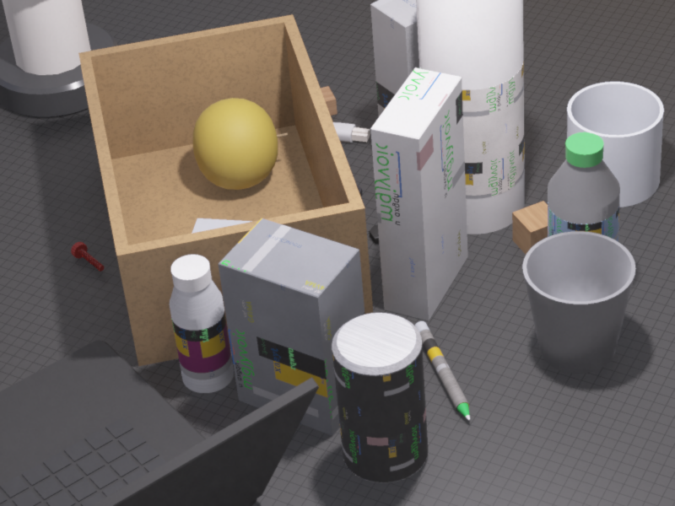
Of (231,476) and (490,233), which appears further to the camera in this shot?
(490,233)

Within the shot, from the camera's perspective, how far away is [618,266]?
4.681 ft

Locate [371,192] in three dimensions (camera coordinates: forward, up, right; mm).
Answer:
(1636, 55, 31)

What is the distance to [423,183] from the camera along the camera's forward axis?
4.615 ft

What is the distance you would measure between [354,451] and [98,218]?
415 mm

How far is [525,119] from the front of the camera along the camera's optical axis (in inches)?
67.16

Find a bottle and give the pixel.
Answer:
(200, 326)

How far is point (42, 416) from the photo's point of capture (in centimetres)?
142.7

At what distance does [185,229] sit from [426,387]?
0.300 m

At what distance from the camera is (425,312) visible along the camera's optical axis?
4.893ft

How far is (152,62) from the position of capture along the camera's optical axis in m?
1.643

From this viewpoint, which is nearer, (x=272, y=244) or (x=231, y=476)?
(x=231, y=476)

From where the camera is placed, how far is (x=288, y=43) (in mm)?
1640

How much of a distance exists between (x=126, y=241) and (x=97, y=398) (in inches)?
5.13

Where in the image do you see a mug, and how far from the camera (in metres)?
(623, 118), 1.628 metres

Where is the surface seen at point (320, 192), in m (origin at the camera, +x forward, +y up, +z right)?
(1.623, 0.055, -0.016)

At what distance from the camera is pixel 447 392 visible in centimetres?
142.3

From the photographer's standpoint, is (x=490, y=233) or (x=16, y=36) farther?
(x=16, y=36)

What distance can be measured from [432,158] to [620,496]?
0.988 ft
